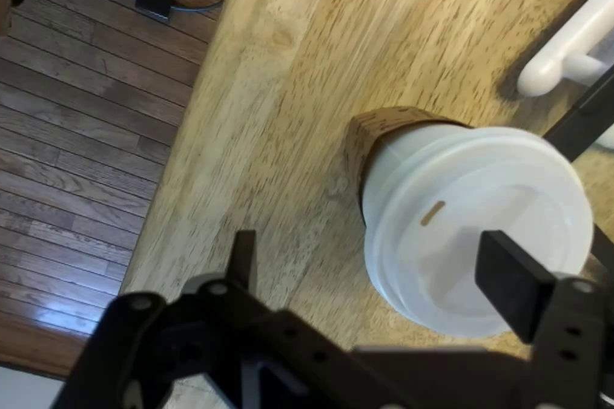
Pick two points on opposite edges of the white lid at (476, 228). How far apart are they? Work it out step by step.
Actual span: about 8.2 cm
Endpoints: (388, 300), (564, 158)
Span in pixels = sqrt((564 - 388)^2 + (300 - 158)^2) = 226 px
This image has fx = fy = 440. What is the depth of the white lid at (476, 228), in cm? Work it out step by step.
Depth = focal length * actual span / span in pixels = 440 * 8.2 / 226 = 16.0 cm
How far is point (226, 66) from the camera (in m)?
0.249
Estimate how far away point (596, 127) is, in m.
0.214
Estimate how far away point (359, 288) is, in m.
0.311
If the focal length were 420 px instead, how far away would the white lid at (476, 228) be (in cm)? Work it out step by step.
Depth = focal length * actual span / span in pixels = 420 * 8.2 / 226 = 15.2 cm
